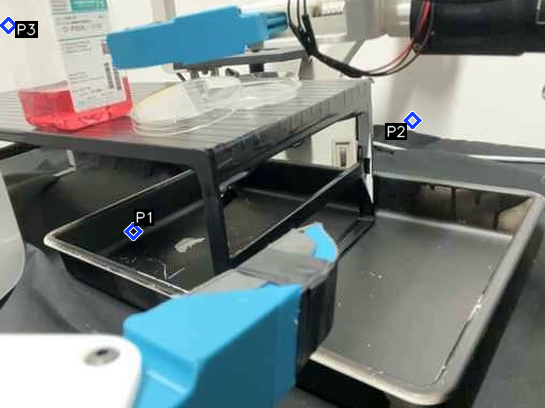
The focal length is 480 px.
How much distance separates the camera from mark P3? 0.370 m.
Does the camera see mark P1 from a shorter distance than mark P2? Yes.
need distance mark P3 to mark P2 0.592 m.
